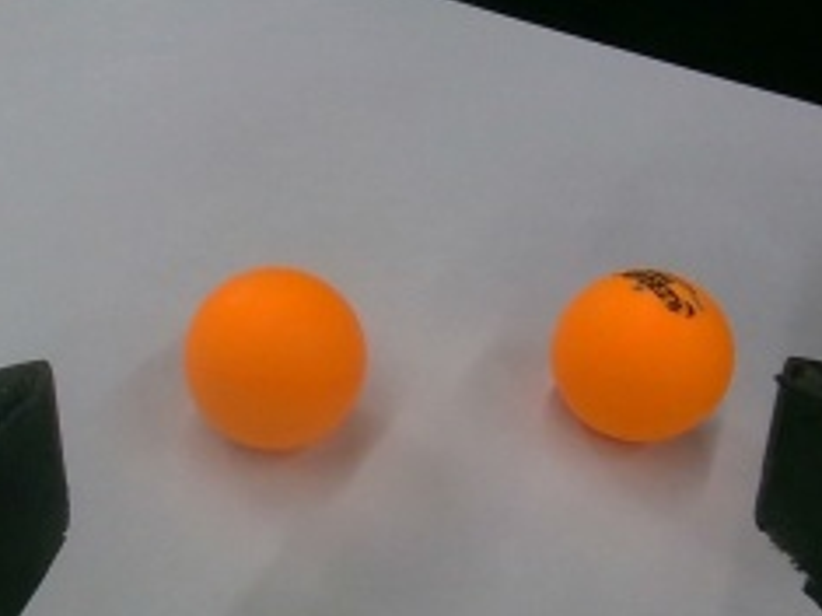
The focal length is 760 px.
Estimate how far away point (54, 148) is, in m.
0.26
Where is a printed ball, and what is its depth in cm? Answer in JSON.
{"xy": [641, 355], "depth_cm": 16.0}
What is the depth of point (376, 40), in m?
0.36
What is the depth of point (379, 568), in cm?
15.4
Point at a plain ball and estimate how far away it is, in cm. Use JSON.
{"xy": [274, 355], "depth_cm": 15.2}
